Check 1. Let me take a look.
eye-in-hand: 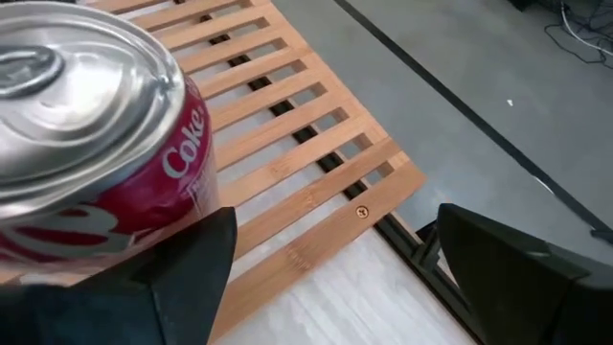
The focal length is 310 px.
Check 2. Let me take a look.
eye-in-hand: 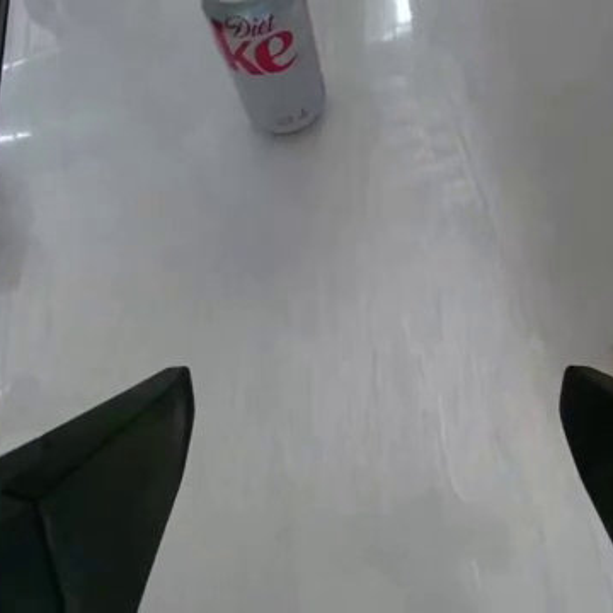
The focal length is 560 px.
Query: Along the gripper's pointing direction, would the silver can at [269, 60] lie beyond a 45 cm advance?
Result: No.
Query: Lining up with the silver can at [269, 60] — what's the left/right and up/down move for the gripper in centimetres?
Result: 4.9 cm to the left / 7.9 cm up.
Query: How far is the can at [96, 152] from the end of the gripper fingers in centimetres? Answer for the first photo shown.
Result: 7.3 cm.
